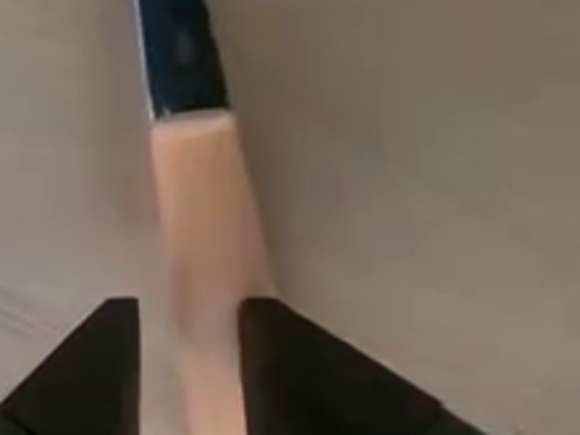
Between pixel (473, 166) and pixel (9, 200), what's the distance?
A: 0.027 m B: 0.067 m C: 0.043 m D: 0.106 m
B
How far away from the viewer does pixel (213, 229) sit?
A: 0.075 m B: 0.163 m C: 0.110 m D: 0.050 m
C
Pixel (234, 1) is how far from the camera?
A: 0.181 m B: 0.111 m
B
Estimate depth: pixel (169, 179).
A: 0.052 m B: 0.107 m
B
